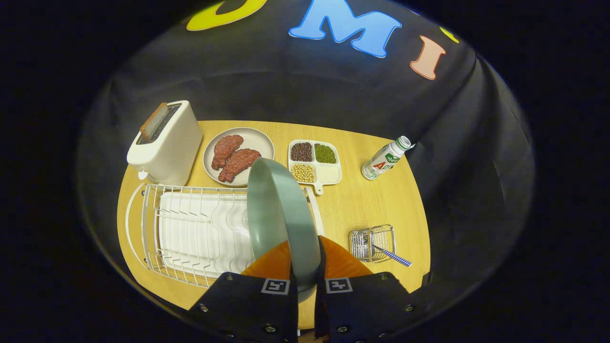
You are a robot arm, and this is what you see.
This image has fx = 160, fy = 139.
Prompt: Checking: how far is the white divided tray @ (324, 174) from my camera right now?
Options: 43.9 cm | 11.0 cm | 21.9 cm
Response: 43.9 cm

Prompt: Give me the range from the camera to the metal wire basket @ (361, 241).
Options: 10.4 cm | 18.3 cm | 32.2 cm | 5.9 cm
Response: 32.2 cm

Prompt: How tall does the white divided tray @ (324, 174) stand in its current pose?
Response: 2.1 cm

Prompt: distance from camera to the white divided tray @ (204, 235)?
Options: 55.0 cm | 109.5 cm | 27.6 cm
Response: 27.6 cm

